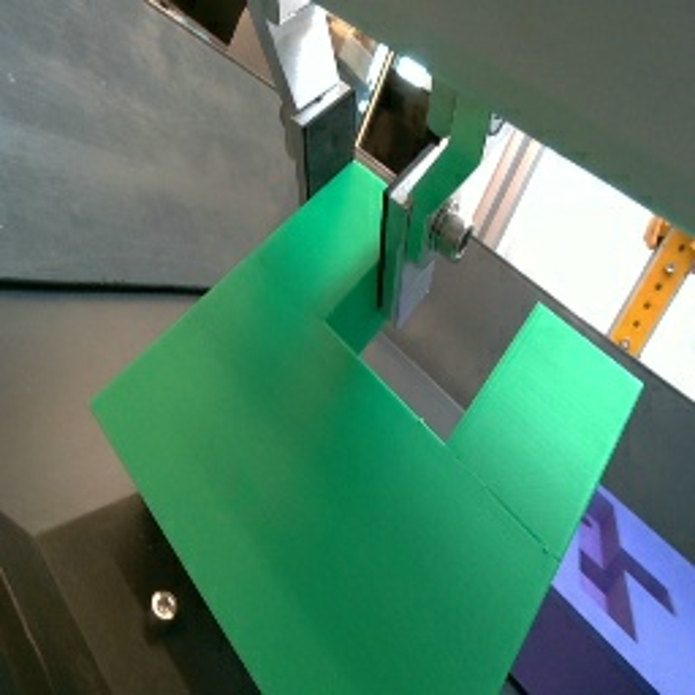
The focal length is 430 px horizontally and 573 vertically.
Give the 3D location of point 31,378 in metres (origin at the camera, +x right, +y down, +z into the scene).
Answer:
(-0.162, 0.012, 0.220)

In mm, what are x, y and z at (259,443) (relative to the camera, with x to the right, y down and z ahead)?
(-20, 18, 103)

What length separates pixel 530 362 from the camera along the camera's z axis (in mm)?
111

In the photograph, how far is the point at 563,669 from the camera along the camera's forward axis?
23.0 cm

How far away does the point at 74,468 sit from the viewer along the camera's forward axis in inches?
7.74

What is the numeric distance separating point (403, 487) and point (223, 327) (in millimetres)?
58

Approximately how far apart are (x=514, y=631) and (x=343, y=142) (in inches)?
4.51

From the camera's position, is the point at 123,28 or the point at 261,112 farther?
the point at 261,112

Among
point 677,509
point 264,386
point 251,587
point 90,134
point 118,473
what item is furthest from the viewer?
point 677,509

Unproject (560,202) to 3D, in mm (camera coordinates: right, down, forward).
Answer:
(322, -159, 613)

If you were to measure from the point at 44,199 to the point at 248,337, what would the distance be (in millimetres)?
246

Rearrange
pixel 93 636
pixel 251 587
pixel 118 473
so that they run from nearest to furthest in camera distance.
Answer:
pixel 251 587, pixel 93 636, pixel 118 473

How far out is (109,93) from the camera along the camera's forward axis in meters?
0.335

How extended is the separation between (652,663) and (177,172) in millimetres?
428

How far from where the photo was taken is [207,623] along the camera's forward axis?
6.70 inches

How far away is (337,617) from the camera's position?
87 mm

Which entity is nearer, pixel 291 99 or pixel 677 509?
pixel 291 99

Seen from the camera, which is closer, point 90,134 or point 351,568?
point 351,568

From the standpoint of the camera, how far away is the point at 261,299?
0.399 ft

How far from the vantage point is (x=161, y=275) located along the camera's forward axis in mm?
348

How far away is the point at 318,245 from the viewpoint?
0.432 ft

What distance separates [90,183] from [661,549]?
519 millimetres
